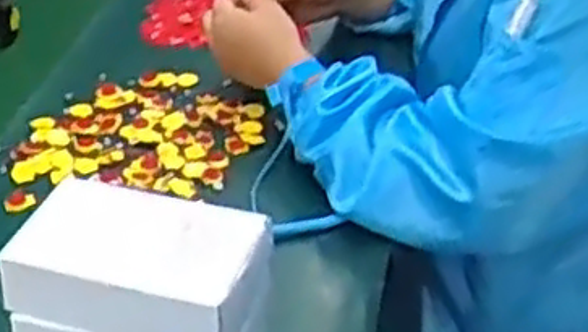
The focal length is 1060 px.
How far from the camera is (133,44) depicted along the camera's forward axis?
1.129m

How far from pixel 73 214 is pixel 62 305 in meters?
0.057

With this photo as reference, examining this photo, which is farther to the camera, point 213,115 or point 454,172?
point 213,115

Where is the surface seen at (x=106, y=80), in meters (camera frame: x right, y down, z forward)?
(-0.187, -0.086, 1.053)

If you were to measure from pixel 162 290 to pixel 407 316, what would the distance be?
20.50 inches

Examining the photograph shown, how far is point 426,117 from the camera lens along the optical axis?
0.853 metres

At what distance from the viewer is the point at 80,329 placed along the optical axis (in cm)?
61.0

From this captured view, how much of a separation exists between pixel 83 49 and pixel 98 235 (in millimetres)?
530

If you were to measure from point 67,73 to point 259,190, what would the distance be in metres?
0.286

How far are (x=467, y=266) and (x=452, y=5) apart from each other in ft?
0.783

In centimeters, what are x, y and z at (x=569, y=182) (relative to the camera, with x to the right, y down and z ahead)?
(22.5, 1.4, 88.8)

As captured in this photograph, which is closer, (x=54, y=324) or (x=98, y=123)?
(x=54, y=324)

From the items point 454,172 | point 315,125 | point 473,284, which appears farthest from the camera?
point 473,284

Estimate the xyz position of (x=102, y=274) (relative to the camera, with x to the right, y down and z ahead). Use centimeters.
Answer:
(-10.8, 6.1, 59.3)

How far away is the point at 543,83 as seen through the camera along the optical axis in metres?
0.824

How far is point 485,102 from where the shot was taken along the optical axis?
83.2 centimetres

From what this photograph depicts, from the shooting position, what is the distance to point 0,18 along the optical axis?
1153mm

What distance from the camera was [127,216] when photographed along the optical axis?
0.635 meters

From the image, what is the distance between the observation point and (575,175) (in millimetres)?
880

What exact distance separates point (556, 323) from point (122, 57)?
19.95 inches

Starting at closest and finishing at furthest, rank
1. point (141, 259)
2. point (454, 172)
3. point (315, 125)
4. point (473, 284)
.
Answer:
point (141, 259) → point (454, 172) → point (315, 125) → point (473, 284)

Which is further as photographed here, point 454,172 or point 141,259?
point 454,172

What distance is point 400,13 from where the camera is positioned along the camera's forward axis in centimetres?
115.3
